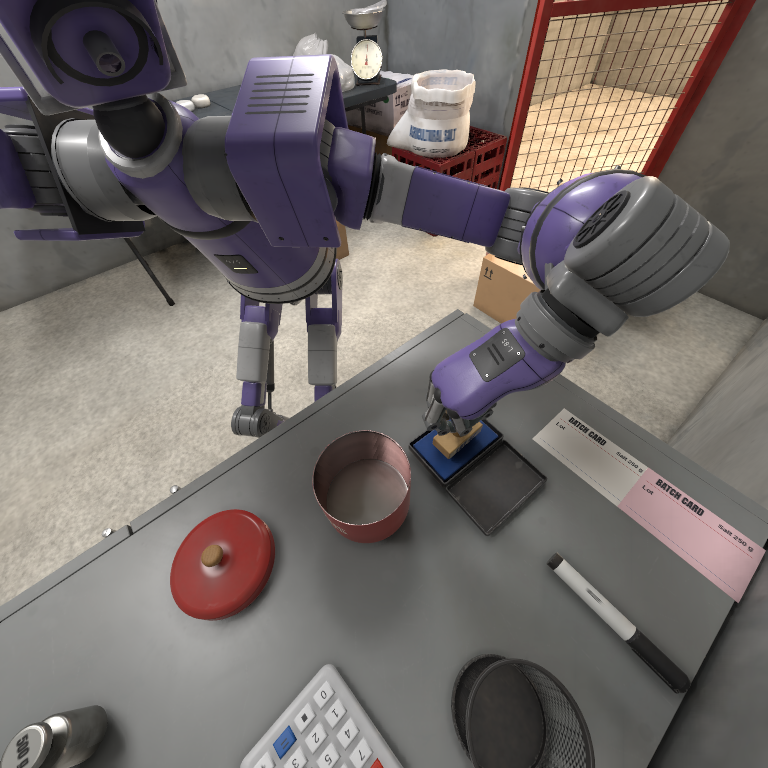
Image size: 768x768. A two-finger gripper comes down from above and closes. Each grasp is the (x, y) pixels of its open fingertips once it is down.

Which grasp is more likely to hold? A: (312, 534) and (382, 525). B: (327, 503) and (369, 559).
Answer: B

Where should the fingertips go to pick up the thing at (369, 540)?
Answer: [[331, 538], [412, 520]]

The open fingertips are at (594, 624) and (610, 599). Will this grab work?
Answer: Yes

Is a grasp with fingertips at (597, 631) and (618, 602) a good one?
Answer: Yes

